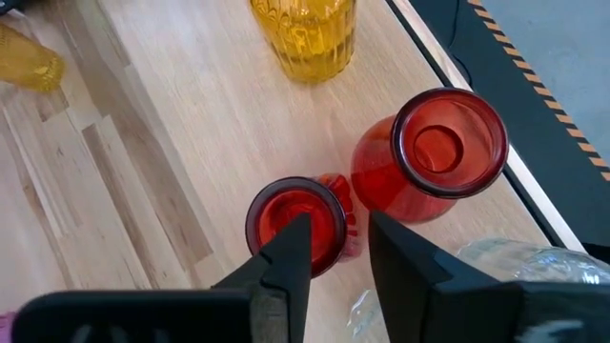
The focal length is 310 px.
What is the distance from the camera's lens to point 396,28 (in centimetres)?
23.0

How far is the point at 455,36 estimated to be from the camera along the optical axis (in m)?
1.201

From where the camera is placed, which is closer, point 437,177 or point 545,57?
point 437,177

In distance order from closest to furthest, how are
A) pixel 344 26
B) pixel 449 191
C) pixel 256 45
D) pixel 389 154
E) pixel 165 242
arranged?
pixel 449 191, pixel 389 154, pixel 344 26, pixel 256 45, pixel 165 242

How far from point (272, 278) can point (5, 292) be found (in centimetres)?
52.2

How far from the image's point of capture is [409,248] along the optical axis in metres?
0.076

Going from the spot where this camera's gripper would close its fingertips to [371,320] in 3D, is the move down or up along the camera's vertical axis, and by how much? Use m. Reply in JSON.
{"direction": "down", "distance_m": 0.081}

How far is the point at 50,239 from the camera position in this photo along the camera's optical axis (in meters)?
0.395

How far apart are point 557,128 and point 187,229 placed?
4.261 ft

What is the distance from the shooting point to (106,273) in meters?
0.382

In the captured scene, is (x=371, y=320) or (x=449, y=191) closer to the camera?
(x=449, y=191)

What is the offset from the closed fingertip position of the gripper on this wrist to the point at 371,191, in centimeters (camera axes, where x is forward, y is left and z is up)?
(5.6, -2.2, 0.9)

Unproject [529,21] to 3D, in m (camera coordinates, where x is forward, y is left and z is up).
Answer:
(1.216, -0.869, 0.600)

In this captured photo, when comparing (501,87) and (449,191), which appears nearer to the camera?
(449,191)

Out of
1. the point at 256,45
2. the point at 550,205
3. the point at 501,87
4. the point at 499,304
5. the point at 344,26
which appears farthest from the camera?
the point at 501,87

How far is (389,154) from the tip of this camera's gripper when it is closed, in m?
0.053

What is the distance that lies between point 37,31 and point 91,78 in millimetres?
115

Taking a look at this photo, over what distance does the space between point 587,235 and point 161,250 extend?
1.310 metres

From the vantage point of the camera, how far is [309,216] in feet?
0.331

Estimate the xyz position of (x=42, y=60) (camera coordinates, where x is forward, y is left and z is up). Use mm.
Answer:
(399, 349, 146)

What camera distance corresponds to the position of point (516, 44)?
1.209 metres

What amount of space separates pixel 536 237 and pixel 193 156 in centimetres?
24.6

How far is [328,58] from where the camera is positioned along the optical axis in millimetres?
204

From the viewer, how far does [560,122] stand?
43.90 inches

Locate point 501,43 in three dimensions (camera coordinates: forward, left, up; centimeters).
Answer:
(118.6, -74.0, 49.9)

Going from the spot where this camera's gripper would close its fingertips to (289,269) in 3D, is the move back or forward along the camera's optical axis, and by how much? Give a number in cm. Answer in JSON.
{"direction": "back", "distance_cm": 4.3}

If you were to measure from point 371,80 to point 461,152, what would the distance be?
0.121 m
